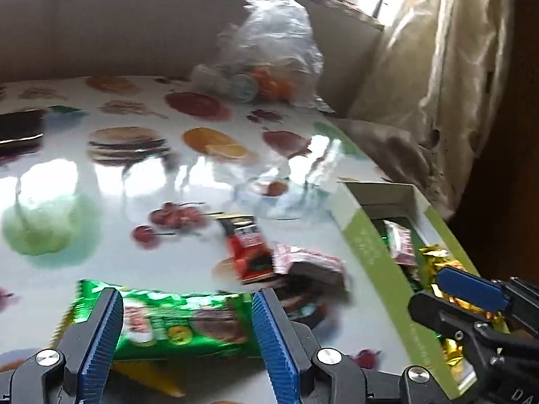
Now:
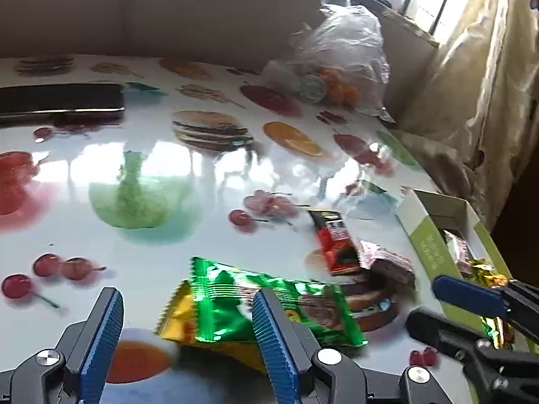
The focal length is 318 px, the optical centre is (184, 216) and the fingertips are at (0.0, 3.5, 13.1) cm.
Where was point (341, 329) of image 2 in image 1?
[244, 342]
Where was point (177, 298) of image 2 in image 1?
[68, 319]
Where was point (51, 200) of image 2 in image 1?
out of view
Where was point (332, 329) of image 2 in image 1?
[231, 343]
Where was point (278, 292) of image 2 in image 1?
[166, 309]
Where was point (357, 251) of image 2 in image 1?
[271, 256]
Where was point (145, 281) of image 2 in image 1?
[46, 304]
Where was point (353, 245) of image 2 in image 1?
[267, 250]
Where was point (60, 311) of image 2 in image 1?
out of view
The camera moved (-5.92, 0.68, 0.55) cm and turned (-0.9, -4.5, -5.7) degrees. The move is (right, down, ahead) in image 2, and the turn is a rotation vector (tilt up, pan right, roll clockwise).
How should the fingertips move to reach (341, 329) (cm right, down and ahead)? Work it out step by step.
In image 1: (244, 342)
Lens distortion: too large to triangulate
Depth by eye ≈ 18.3 cm
Right of the camera ≈ 10.4 cm
Down from the camera ≈ 7.6 cm
From the fingertips = (right, down, depth) - fingertips = (10.4, 7.6, 18.3) - (0.0, 3.5, 13.1) = (10.4, 4.1, 5.2) cm
Between the fingers? no
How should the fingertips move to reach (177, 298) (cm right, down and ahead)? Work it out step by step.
In image 1: (68, 319)
Lens distortion: too large to triangulate
Depth by eye ≈ 18.1 cm
Right of the camera = (x - centre x) × depth / focal length = (177 - 184) × 18.1 / 318 = -0.4 cm
Down from the camera = (y - centre y) × depth / focal length = (298 - 216) × 18.1 / 318 = 4.7 cm
From the fingertips = (right, down, depth) - fingertips = (-0.4, 4.7, 18.1) - (0.0, 3.5, 13.1) = (-0.4, 1.2, 5.0) cm
Between the fingers? no
